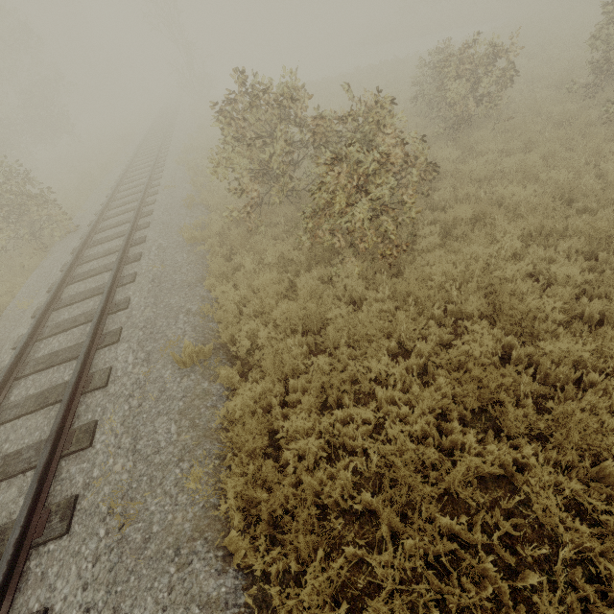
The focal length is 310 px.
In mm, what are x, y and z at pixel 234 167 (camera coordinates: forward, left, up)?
(7594, 1792, 3453)

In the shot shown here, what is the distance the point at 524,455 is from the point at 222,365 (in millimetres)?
4422

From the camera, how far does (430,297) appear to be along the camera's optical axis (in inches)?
199

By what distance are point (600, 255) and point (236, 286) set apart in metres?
6.84

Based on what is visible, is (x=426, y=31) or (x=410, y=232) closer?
(x=410, y=232)

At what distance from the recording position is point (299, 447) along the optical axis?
3.99 meters

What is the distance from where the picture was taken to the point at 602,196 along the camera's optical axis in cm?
603

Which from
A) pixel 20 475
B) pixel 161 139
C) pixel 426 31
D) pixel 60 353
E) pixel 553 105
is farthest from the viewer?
pixel 426 31

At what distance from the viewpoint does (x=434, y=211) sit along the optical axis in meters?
7.65

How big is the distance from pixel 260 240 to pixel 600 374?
6.92 m

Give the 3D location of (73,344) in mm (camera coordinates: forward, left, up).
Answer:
(5980, 4551, -738)

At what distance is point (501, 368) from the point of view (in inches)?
154

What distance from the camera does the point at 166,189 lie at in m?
12.2

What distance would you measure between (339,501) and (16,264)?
1344 centimetres

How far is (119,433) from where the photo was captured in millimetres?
4367

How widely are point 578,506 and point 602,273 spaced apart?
3887mm

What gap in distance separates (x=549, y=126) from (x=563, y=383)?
8800mm

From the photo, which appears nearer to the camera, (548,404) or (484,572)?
(484,572)

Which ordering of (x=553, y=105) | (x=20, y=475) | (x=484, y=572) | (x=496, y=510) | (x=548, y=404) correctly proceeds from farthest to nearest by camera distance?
(x=553, y=105) > (x=20, y=475) > (x=548, y=404) > (x=496, y=510) > (x=484, y=572)

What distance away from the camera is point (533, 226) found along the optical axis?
5.87 metres

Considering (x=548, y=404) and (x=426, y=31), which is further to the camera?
(x=426, y=31)

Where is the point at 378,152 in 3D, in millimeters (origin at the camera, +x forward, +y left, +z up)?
(5301, -1234, 2675)

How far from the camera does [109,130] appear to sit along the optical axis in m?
32.6
